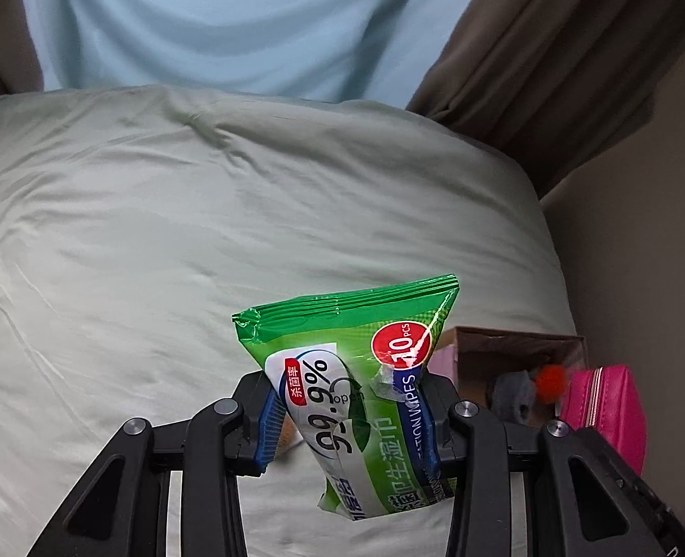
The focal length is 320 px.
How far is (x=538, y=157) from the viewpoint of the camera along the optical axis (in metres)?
0.79

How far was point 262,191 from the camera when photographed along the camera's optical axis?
19.28 inches

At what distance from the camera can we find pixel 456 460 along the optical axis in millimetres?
63

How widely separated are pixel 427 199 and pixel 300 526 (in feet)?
1.94

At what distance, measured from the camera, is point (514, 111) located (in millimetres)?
661

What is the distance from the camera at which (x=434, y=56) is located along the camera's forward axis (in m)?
0.68

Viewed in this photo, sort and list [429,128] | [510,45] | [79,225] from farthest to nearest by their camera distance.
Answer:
1. [429,128]
2. [510,45]
3. [79,225]

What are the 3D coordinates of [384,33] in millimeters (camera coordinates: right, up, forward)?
(108, 638, 633)

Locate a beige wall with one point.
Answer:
(655, 262)

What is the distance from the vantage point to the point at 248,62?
2.249 ft

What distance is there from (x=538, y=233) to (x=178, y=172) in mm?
778

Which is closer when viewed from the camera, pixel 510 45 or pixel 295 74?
pixel 510 45

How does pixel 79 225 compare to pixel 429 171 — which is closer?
pixel 79 225

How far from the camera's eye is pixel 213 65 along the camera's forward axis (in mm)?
673

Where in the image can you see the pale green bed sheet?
[193, 242]

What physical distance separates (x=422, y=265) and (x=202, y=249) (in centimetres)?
35.3

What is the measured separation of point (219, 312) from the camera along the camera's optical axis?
398 mm

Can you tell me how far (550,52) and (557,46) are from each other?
27mm

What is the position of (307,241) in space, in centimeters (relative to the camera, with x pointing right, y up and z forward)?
(-5.4, 5.7, 48.0)
